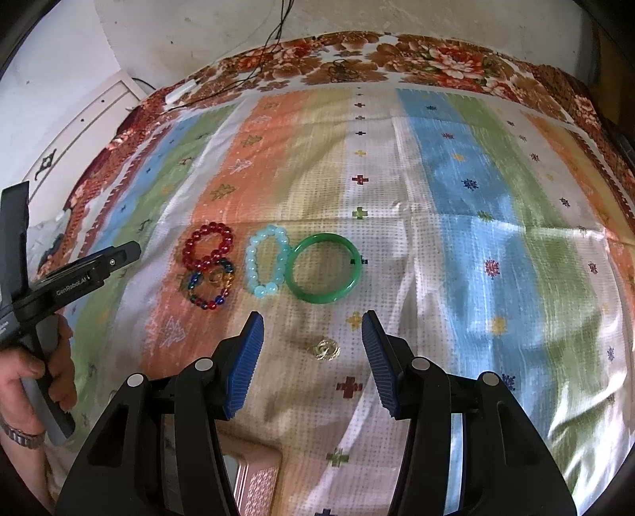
Q1. What is the distance between the camera and the surface at (118, 177), in millimeters?
A1. 475 mm

Q2. From the viewpoint of this shot, is the striped cloth seen at (457, 206) under 500 mm away? Write 1 for yes and 0 for no.
A2. 1

Q3. Is it the surface at (156, 91) or the surface at (424, 289) that's closer to the camera?
A3. the surface at (424, 289)

Q4. Need the closer of the surface at (225, 144) and the surface at (304, 212) to the camera.
A4. the surface at (304, 212)

Q5. i need the depth for the surface at (287, 189)
[millimeters]
A5. 300 mm

Q6. Find the distance between the surface at (506, 274) and the camera. [millimeters]
A6. 193 mm

Q7. How far is the surface at (304, 212) away from the striped cloth seen at (457, 206), in millimeters?
A7. 175 mm

